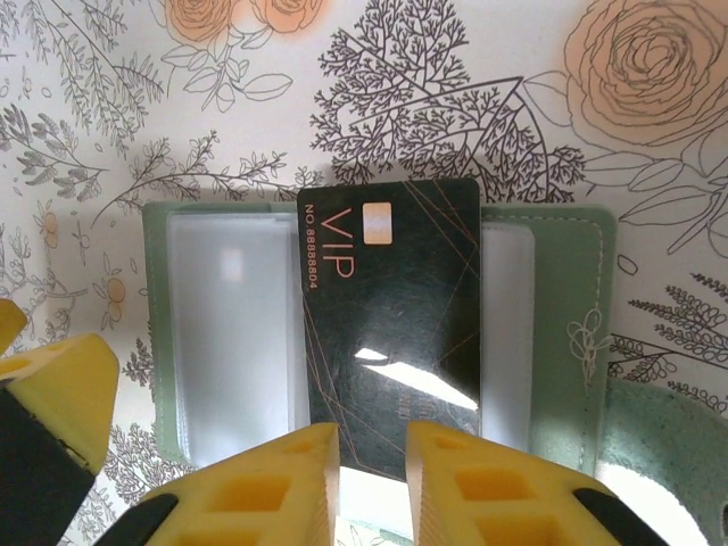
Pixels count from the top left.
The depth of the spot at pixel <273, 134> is 148 mm.
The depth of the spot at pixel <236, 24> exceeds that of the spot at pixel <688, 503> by 48 mm.
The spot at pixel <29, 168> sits 222 mm from the camera.
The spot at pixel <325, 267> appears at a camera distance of 129 mm.
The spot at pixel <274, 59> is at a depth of 145 mm.
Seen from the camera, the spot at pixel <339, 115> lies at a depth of 136 mm.
